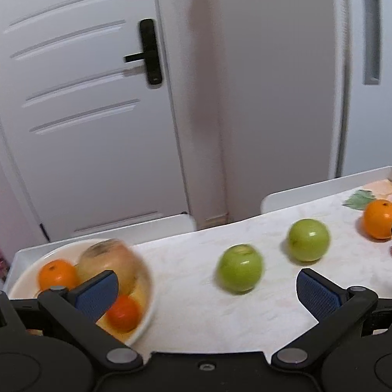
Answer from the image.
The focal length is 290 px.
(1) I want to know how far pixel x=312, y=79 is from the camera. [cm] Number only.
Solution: 49.3
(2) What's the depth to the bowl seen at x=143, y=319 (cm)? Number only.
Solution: 26.5
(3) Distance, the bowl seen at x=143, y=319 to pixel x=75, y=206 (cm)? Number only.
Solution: 118.6
